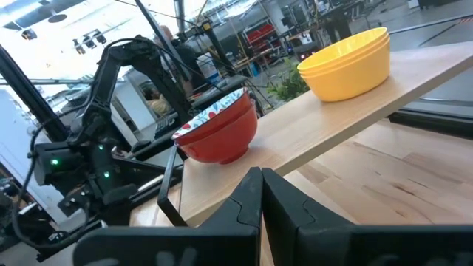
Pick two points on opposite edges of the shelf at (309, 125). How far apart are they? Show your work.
True size ≈ 39.6 cm
Endpoints: (183, 199), (447, 45)
Size in pixels = √((447 − 183)² + (199 − 45)²) = 306 px
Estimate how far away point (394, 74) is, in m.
0.315
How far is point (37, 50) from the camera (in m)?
3.131
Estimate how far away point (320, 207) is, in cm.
6.8
